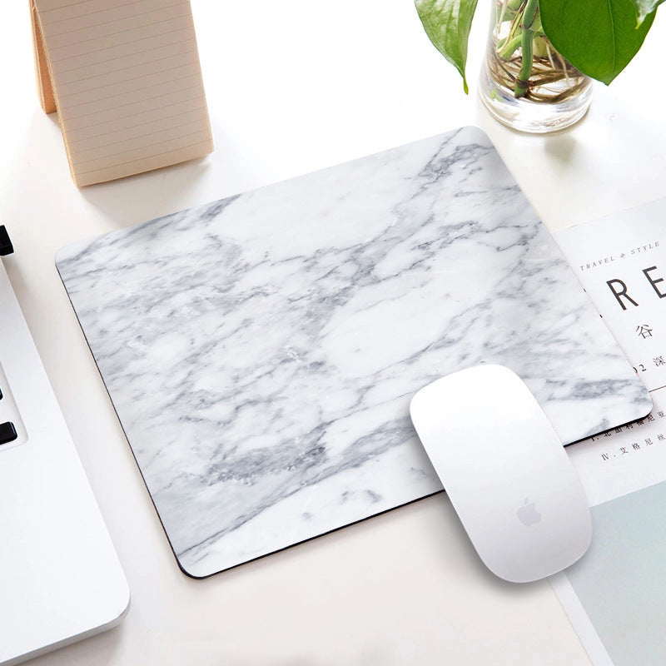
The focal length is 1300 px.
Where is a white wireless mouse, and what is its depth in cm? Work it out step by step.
Position in the image: (504, 471)
Endpoints: (449, 375), (558, 569)
Size in pixels = √((558 - 449)² + (569 - 375)²) = 223 px
Real size ≈ 10.6 cm
Depth = focal length · real size / size in pixels = 1300 · 10.6 / 223 = 61.8 cm
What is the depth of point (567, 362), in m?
0.668
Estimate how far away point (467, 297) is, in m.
0.686
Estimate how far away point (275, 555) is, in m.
0.623
